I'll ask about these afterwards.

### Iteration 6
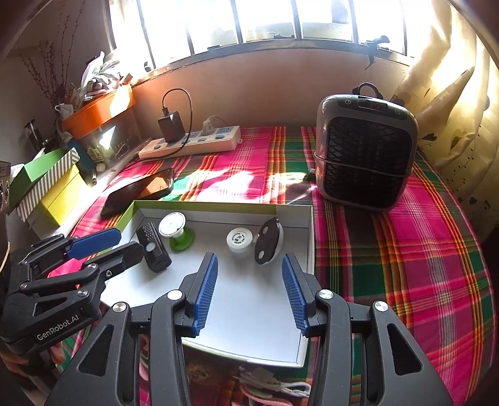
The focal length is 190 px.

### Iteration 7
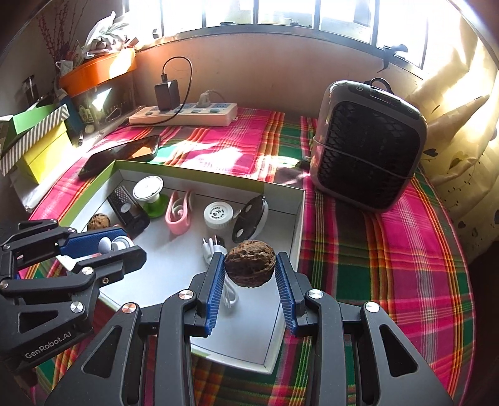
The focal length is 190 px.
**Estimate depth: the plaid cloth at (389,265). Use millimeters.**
152

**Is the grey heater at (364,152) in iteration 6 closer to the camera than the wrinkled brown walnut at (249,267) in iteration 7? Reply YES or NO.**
NO

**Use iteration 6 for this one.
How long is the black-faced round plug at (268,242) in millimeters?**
46

